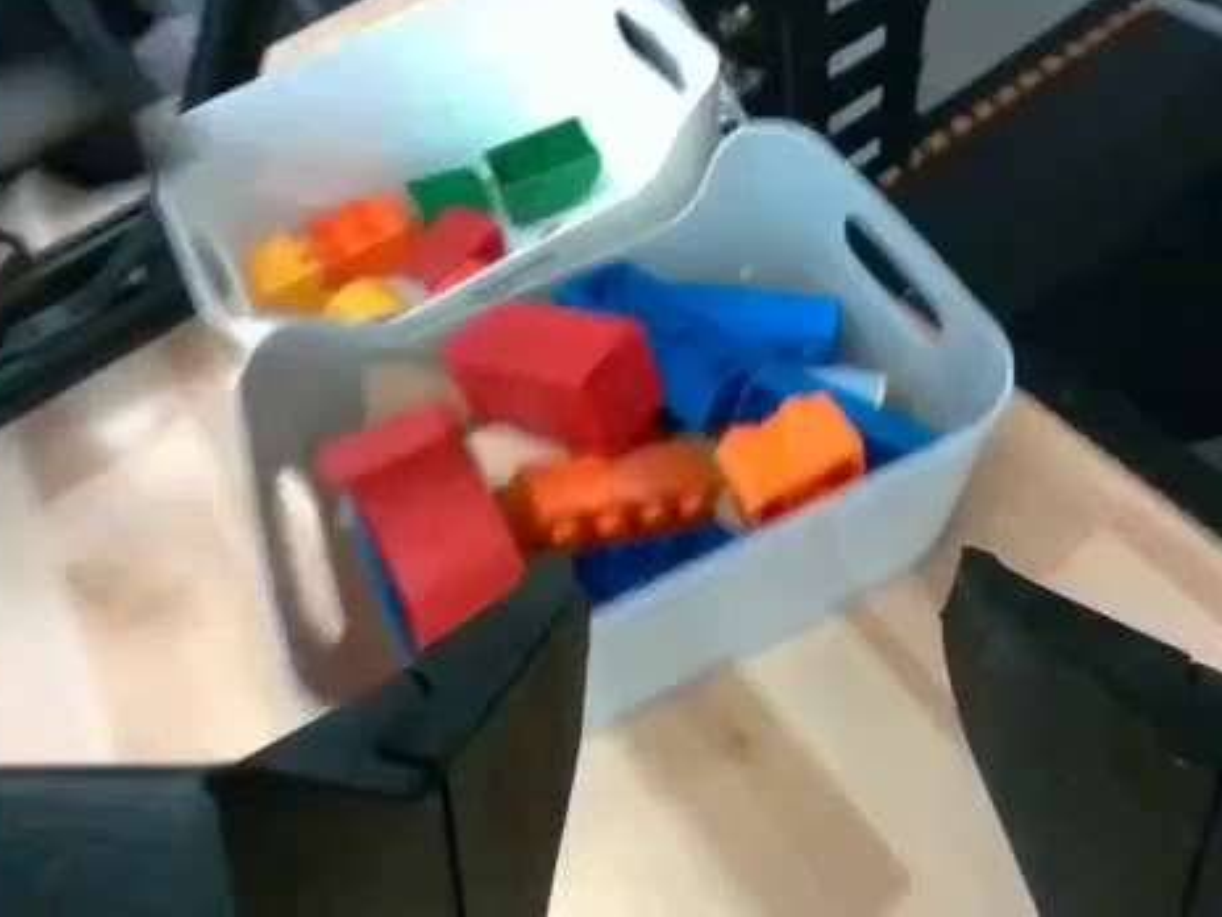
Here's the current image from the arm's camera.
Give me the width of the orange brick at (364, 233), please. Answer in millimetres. 40 mm.
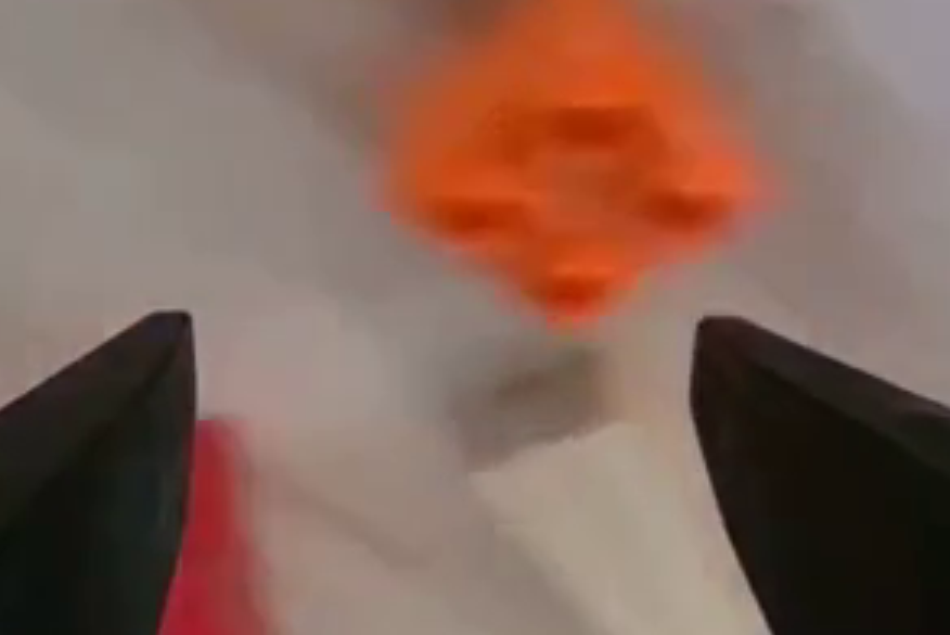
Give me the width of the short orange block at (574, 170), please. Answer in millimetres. 37 mm.
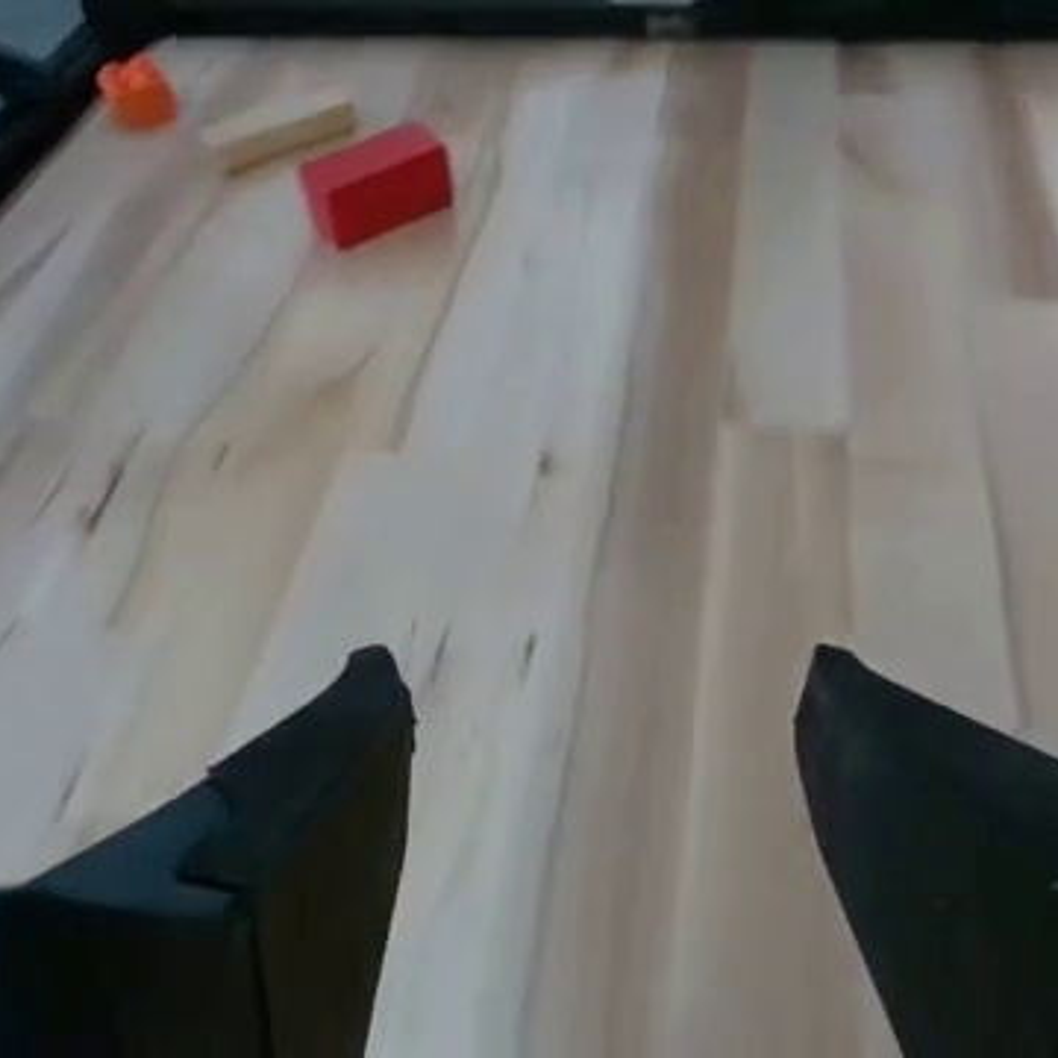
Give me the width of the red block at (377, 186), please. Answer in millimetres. 37 mm.
